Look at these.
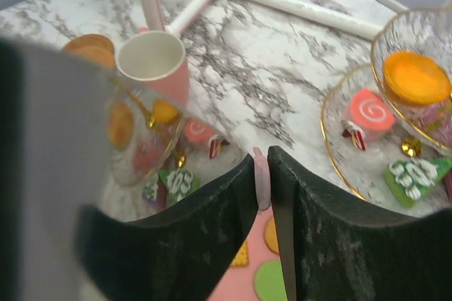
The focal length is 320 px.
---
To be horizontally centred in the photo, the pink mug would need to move right.
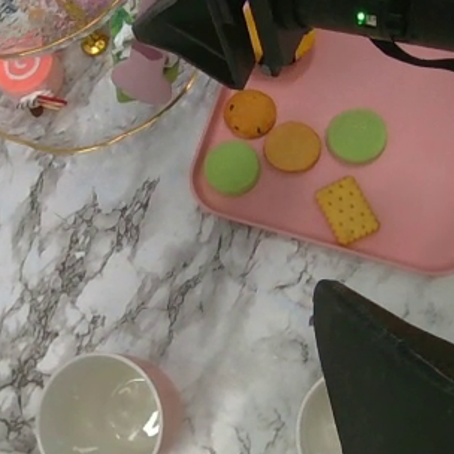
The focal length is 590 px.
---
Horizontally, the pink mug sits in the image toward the left.
